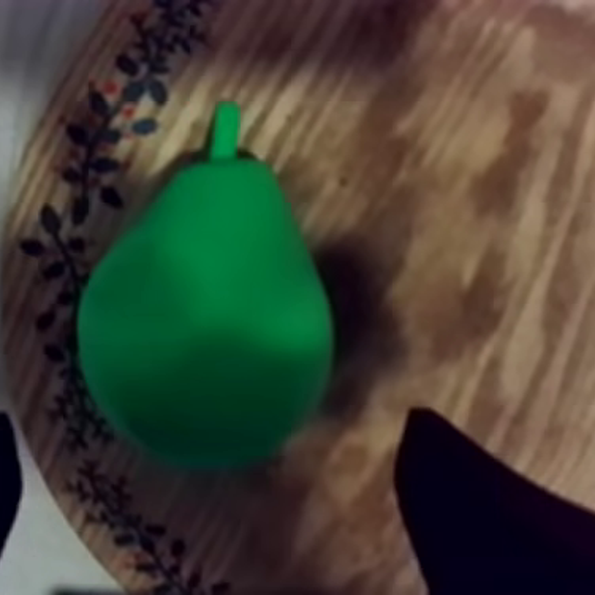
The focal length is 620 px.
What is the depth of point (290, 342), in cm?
13.8
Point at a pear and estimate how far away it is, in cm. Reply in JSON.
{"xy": [206, 325], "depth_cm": 13.2}
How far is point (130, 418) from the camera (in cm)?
14.1
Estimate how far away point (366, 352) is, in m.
0.188
